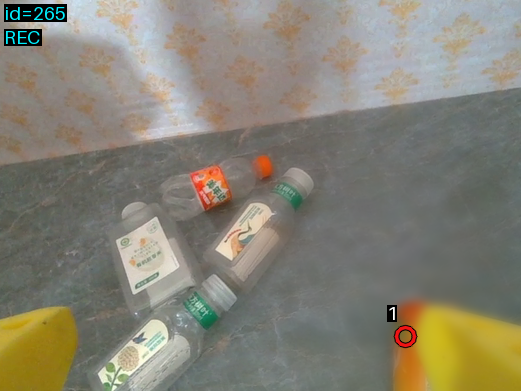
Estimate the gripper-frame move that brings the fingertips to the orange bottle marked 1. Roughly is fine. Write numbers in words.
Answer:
one hundred thirty-seven millimetres right, one hundred sixty-three millimetres down, one hundred thirty-eight millimetres forward
